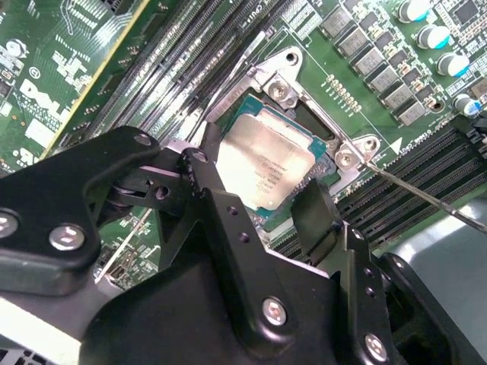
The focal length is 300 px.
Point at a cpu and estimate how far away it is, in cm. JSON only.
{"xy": [266, 160], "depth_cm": 14.6}
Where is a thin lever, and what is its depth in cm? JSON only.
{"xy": [428, 198], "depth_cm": 10.9}
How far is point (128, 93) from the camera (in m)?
0.140
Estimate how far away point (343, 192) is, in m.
0.160
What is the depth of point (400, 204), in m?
0.159
